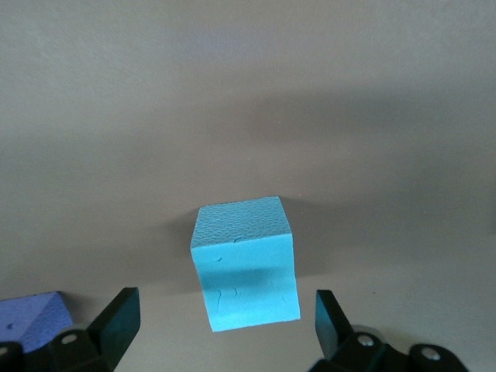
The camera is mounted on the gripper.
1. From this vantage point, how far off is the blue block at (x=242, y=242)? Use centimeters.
17.1
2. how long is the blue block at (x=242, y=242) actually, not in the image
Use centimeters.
8.3
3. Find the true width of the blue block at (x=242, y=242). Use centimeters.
5.6
